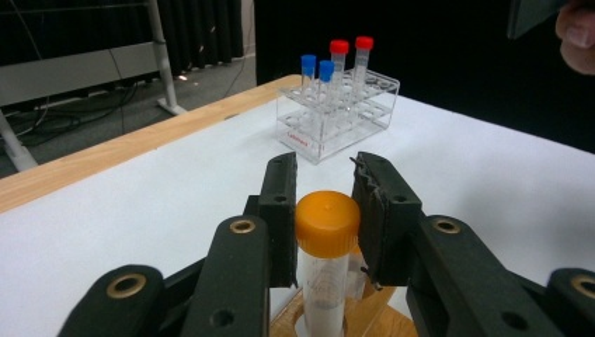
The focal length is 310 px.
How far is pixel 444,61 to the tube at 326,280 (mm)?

972 millimeters

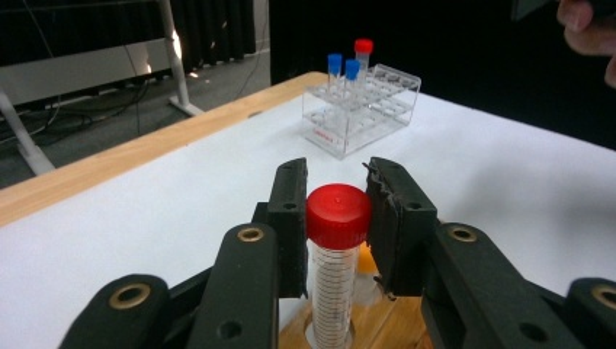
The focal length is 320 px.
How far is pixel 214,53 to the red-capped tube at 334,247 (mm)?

2572 millimeters

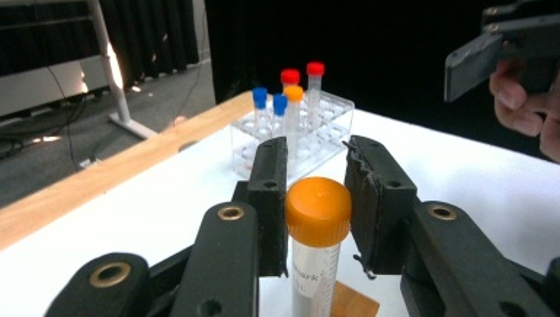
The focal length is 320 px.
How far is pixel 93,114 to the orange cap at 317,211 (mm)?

2147 millimeters

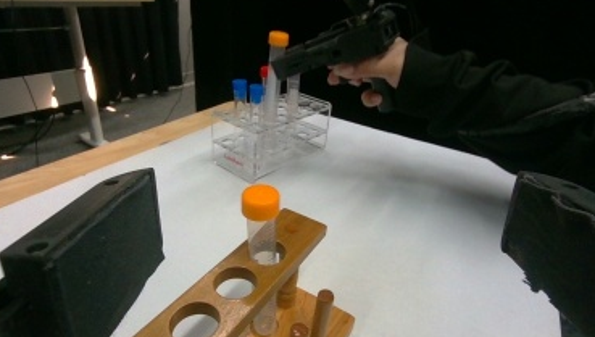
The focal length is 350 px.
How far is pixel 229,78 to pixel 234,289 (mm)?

1384 millimeters

